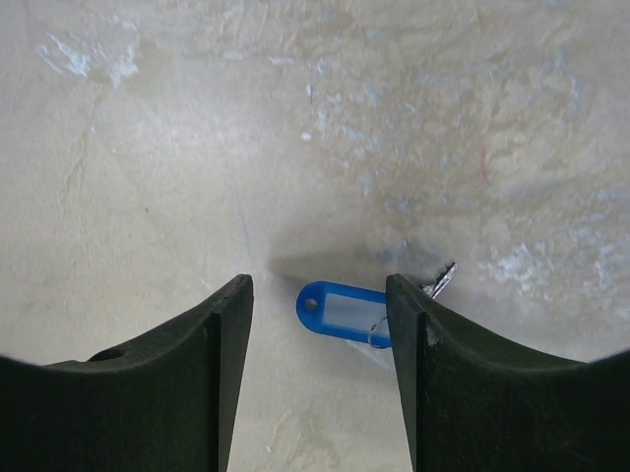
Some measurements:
How far into the scene is the flat-lying blue-tagged key at x=345, y=311, counting from the camera (cm)? 16.1
How far into the scene is pixel x=270, y=362, counting from the camera (cm)? 17.6
How far into the scene is pixel x=534, y=18, counting from the camera (cm)? 11.8
How far into the scene is pixel x=23, y=85, counting from the camera (cm)? 16.1
